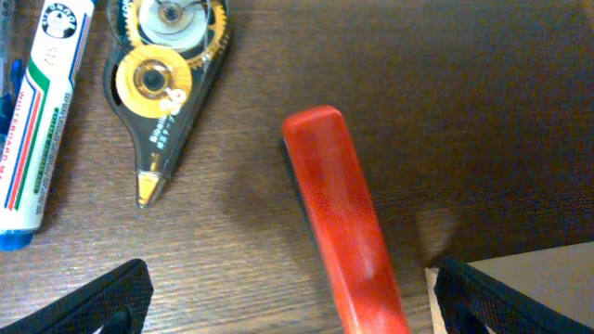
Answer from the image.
Counting only the direction the gripper points, the marker at pixel (44, 96) is ahead of the jaw tips by 43 millimeters.
To center on the marker at pixel (44, 96), the arm must translate left.
In the gripper's frame, the marker at pixel (44, 96)'s up/down displacement from the approach line is 46 millimeters up.
